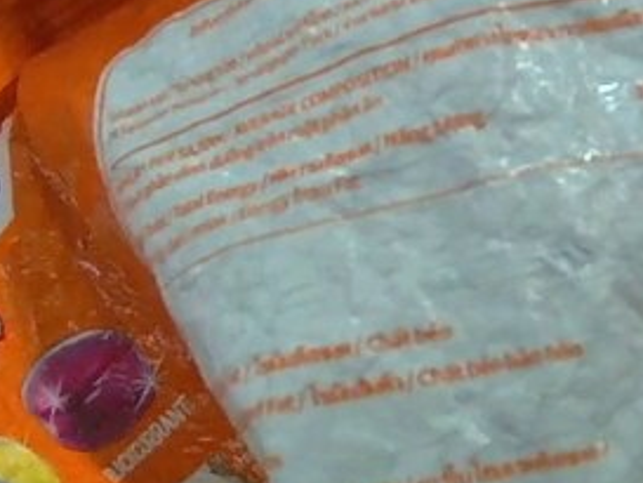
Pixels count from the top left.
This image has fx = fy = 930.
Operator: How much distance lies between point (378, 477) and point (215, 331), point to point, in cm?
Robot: About 1.4 cm, straight-line.
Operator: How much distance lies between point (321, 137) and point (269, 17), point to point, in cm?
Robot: About 1.1 cm, straight-line.
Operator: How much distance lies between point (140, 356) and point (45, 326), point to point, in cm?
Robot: About 1.1 cm, straight-line.
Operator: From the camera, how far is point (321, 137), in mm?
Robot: That's 59 mm.
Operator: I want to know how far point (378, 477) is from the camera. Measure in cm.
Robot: Point (378, 477) sits about 5.2 cm away.
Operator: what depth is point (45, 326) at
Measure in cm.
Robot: It's 9.5 cm away.
